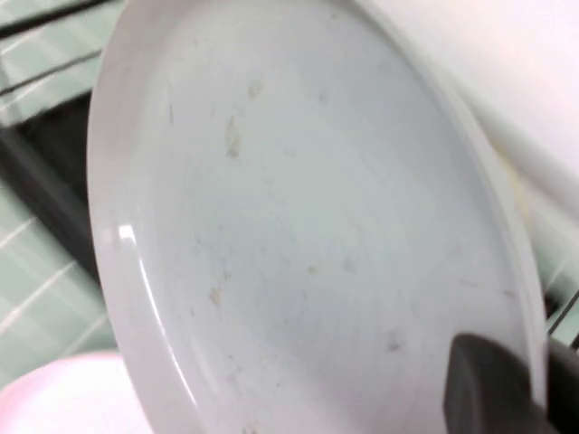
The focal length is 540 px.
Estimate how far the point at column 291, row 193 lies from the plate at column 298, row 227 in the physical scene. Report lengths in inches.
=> Somewhere around 0.5 in.
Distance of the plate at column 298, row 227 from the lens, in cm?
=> 18.0 cm or so.
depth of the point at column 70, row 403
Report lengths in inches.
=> It's 15.3 in away.
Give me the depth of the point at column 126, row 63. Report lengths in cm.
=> It's about 19.7 cm away.
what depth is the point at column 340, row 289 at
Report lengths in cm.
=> Around 17.2 cm.
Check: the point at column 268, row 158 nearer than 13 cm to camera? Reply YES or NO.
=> NO
